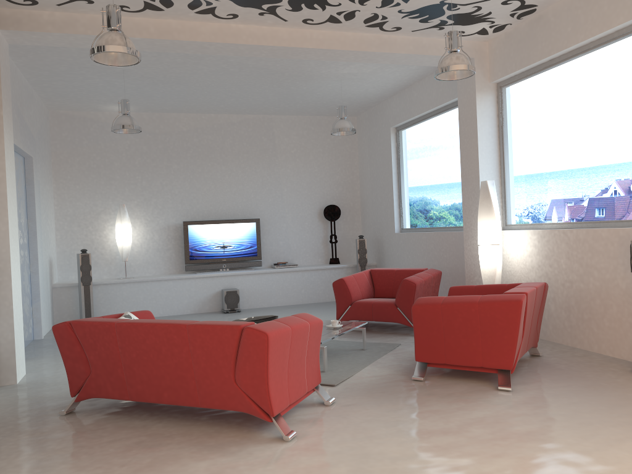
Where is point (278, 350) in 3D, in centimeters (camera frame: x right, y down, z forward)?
(-24, 72, 348)

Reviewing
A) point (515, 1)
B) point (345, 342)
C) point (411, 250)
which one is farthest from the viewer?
point (411, 250)

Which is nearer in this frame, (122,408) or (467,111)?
(122,408)

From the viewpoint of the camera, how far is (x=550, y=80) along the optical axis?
5.87m

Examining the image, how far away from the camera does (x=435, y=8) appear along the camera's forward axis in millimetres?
5567

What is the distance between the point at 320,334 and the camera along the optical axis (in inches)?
163

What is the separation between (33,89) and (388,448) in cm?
722

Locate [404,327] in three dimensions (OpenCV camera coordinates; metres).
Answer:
(1.14, 1.17, 7.08)

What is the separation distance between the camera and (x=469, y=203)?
22.5 ft

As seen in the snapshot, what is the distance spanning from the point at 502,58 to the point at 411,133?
2576 mm

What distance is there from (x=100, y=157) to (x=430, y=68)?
5.63 m

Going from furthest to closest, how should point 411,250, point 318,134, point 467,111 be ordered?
point 318,134 → point 411,250 → point 467,111

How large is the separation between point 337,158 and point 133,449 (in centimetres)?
795

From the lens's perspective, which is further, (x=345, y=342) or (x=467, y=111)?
(x=467, y=111)

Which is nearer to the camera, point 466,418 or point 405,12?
point 466,418

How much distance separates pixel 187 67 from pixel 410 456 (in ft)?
18.8

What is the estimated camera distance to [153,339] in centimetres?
367

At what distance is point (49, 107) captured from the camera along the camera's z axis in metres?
8.87

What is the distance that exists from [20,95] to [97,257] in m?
3.25

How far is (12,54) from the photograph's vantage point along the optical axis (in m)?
6.33

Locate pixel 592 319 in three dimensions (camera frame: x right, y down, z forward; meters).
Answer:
(2.69, 0.80, 5.31)

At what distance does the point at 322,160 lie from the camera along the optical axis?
10553 mm

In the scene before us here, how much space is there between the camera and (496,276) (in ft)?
20.2
